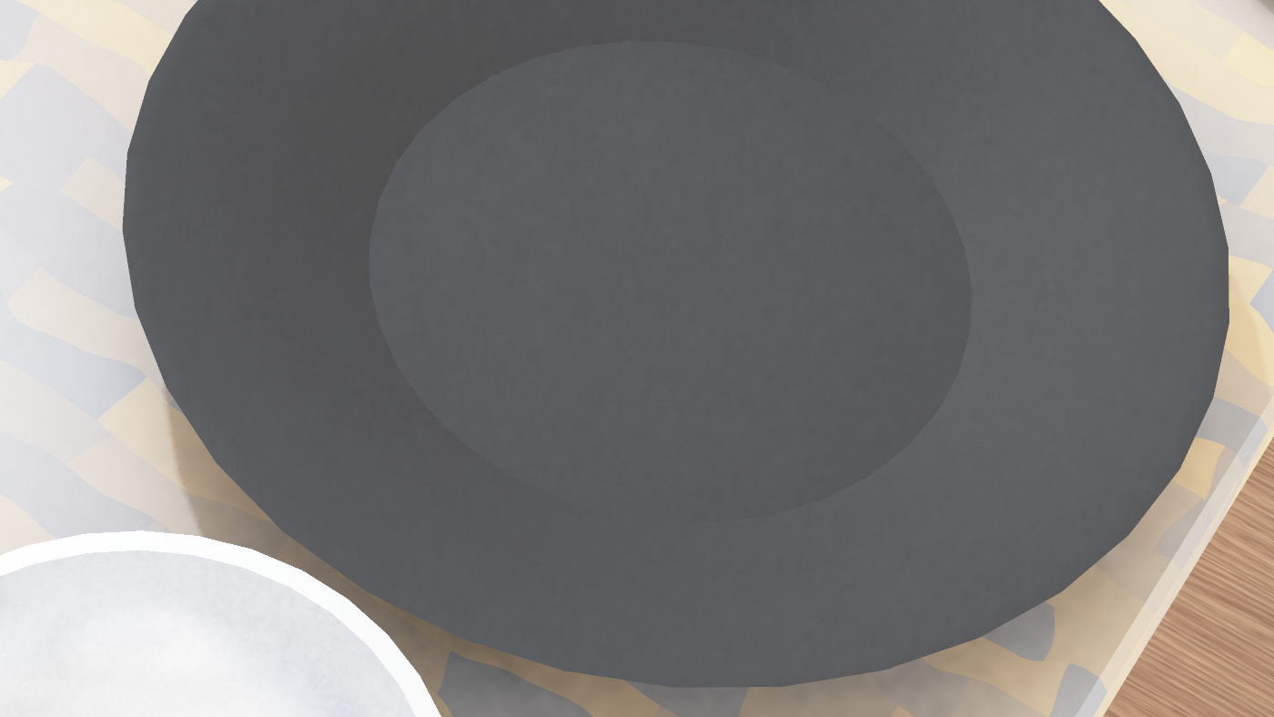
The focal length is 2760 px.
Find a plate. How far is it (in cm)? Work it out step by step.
Pixel: (682, 311)
Edges: (149, 343), (1224, 343)
Size in the image = 1224 - 149 = 1075 px
Real size ~ 15.8 cm
Depth = focal length * real size / size in the image = 2760 * 15.8 / 1075 = 40.6 cm
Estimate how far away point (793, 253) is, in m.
0.434
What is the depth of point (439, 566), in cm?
38.0
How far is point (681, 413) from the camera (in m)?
0.414
